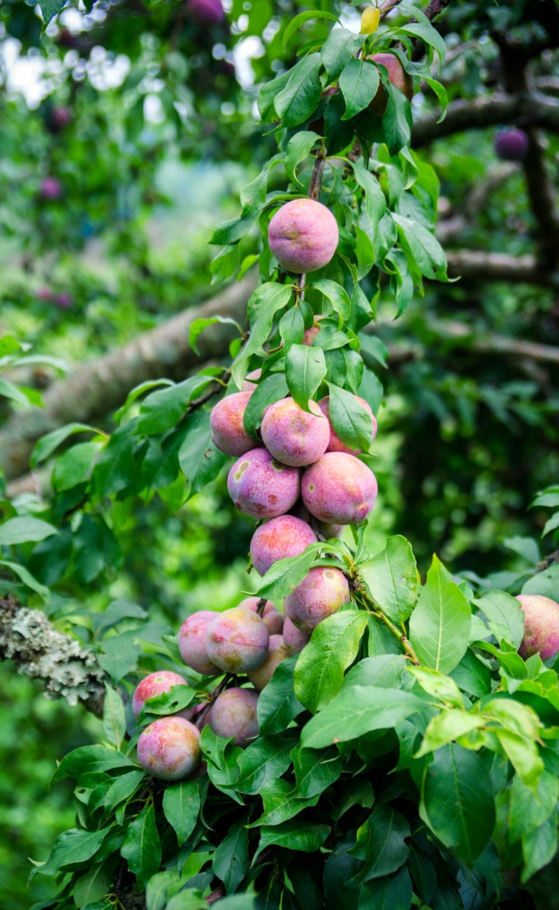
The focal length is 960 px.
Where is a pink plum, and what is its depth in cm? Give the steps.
Location: (339, 489)
Endpoints: (302, 477), (374, 499)
Span in pixels = √((374 − 302)² + (499 − 477)²) = 75 px
Physical span ≈ 5.3 cm
Depth = focal length × physical span / span in pixels = 960 × 5.3 / 75 = 67.8 cm
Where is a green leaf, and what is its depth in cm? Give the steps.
Location: (359, 714)
Endpoints: (301, 734), (420, 699)
Span in pixels = √((420 − 301)² + (734 − 699)²) = 124 px
Physical span ≈ 7.3 cm
Depth = focal length × physical span / span in pixels = 960 × 7.3 / 124 = 56.5 cm
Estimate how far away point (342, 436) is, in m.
0.677
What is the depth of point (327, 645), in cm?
61.4
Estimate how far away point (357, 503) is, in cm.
66.3
